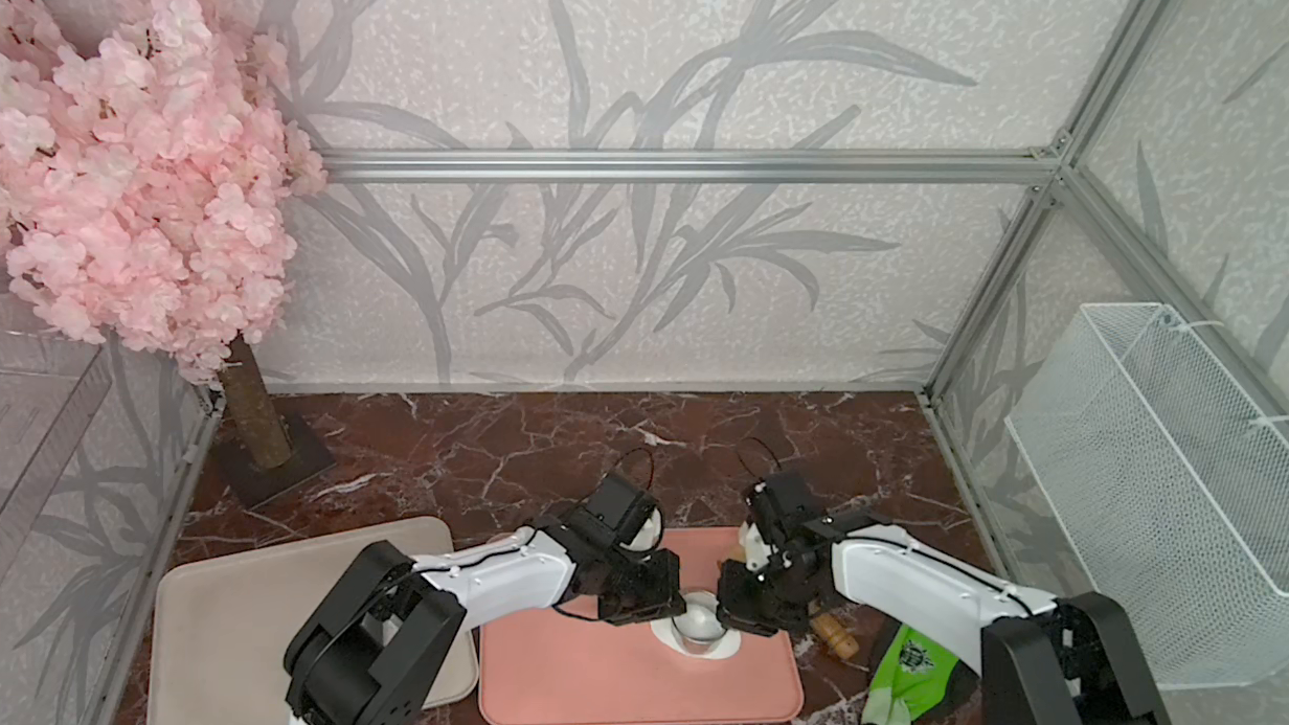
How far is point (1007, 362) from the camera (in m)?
1.108
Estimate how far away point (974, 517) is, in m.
1.107
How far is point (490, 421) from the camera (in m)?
1.191
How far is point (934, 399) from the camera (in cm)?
125.5
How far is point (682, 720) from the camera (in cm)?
90.1
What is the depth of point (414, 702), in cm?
56.2
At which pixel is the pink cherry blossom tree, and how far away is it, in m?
(141, 180), 0.700 m
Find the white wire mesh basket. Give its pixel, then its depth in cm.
(1234, 567), 60.9 cm
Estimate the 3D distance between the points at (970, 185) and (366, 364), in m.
0.900
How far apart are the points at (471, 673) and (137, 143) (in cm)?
64.5
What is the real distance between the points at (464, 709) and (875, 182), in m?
0.849
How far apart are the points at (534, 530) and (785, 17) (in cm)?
64.0
